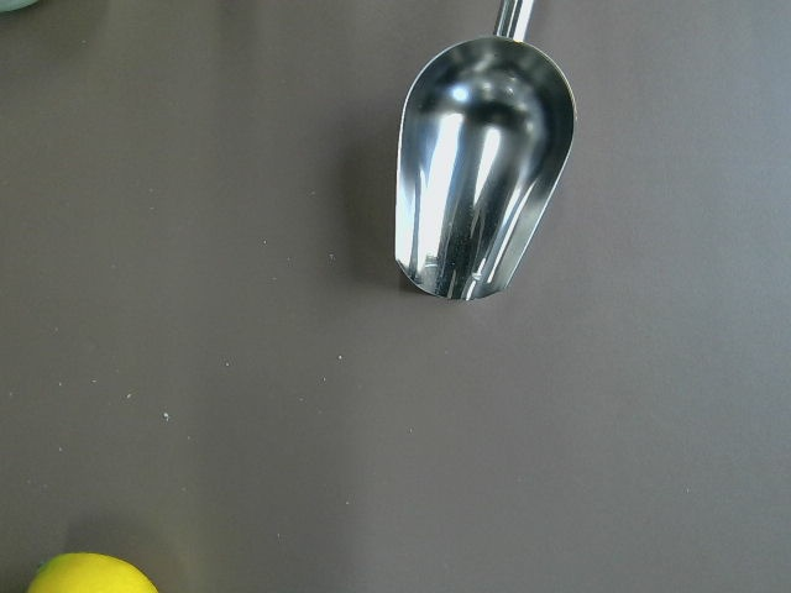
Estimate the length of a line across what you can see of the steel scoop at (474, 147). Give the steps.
Real size ≈ 9.4 cm
Opposite edges: (399, 139), (566, 157)
Size in the image = sqrt((566 - 399)^2 + (157 - 139)^2) = 168 px
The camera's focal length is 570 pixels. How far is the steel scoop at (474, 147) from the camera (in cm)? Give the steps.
Depth = focal length * real size / size in the image = 570 * 9.4 / 168 = 31.9 cm
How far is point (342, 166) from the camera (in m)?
0.361
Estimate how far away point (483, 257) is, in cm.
33.3
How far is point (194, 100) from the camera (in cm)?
37.1
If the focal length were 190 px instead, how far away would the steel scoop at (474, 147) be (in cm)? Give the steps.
Depth = focal length * real size / size in the image = 190 * 9.4 / 168 = 10.6 cm
